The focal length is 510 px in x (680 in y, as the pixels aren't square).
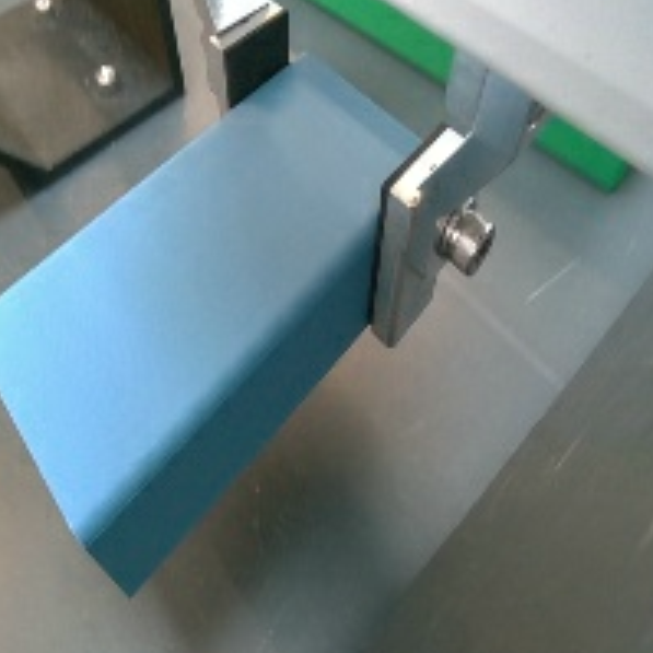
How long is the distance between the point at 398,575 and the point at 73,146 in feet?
0.666

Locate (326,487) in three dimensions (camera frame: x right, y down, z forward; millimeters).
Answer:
(0, 40, 168)

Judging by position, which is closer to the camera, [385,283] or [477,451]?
[385,283]

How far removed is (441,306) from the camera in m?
0.203

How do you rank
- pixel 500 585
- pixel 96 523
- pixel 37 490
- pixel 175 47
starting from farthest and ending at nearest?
pixel 175 47 > pixel 37 490 > pixel 500 585 > pixel 96 523

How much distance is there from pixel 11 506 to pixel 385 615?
124 mm

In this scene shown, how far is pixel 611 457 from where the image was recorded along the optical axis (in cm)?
13.9

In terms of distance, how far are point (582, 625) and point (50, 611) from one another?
0.143 meters

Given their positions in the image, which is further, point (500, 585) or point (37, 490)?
point (37, 490)

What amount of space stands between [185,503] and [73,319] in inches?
1.55

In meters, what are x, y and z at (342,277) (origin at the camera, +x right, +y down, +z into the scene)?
(0.004, -0.009, 0.122)

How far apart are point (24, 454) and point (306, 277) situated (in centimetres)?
12.2

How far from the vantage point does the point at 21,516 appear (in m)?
0.161

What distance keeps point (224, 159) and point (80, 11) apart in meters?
0.222

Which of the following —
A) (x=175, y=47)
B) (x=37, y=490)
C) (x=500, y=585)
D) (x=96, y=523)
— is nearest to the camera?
(x=96, y=523)

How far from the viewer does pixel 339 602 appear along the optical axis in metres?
0.151

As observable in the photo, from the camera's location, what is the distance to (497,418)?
18.1 centimetres

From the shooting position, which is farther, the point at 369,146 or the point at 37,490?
the point at 37,490

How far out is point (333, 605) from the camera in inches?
5.94

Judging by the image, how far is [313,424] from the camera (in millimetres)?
179

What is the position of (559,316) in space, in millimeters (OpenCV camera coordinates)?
(89, -3, 201)

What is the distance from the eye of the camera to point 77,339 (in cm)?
10.8

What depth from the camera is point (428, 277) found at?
0.448 ft
